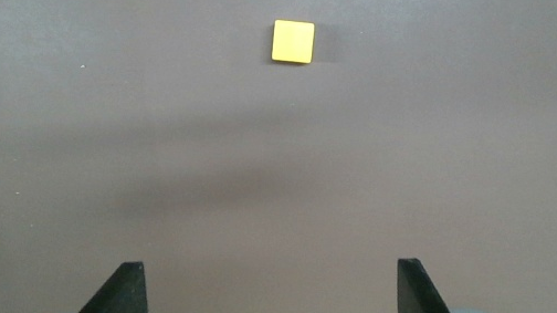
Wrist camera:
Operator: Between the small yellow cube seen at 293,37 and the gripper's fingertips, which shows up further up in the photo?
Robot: the small yellow cube seen at 293,37
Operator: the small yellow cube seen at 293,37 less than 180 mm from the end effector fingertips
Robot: no
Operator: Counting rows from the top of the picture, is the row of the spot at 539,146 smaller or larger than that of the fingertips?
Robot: smaller
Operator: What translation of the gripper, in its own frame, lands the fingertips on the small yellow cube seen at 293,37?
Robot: right by 6 mm, up by 109 mm, forward by 407 mm
